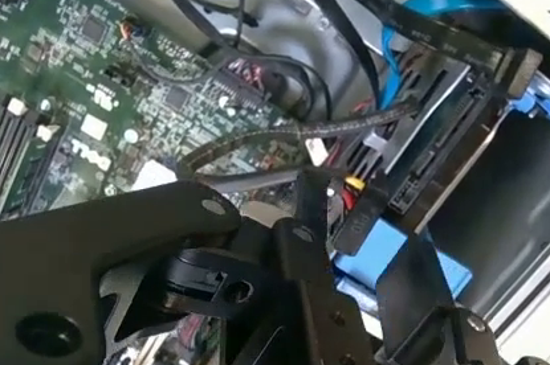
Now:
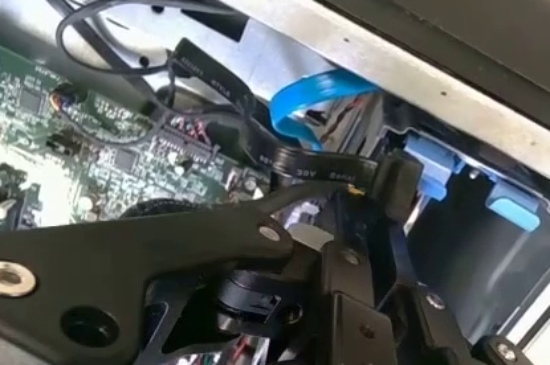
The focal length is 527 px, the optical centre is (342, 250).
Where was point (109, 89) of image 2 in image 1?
[173, 28]
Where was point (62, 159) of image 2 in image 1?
[114, 91]
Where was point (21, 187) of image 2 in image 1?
[69, 113]
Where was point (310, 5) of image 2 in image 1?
out of view
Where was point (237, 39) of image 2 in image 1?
out of view
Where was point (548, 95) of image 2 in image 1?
out of view
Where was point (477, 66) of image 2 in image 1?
out of view
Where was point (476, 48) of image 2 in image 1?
out of view
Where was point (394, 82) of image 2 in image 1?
out of view
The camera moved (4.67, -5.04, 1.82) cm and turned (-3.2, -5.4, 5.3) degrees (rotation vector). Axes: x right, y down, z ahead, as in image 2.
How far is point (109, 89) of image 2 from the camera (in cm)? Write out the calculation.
In image 1: (173, 28)
Lens distortion: small
Corrected for the turn = (173, 28) rotated by (3.2, 5.4, -5.3) degrees = (202, 14)
Shift in x = 202 - 109 = 93 px
Pixels from centre = 202 - 342 = -140 px
Depth = (focal length * move right - pixels from centre * move ahead) / shift = (527 * 4.67 - (-140) * 1.82) / 93 = (2461.09 - (-254.8)) / 93 = 2715.89 / 93 = 29.2 cm
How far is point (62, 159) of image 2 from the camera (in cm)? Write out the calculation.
In image 1: (114, 91)
Lens distortion: small
Corrected for the turn = (114, 91) rotated by (3.2, 5.4, -5.3) degrees = (153, 84)
Shift in x = 153 - 62 = 91 px
Pixels from centre = 153 - 342 = -189 px
Depth = (focal length * move right - pixels from centre * move ahead) / shift = (527 * 4.67 - (-189) * 1.82) / 91 = (2461.09 - (-343.98)) / 91 = 2805.07 / 91 = 30.8 cm
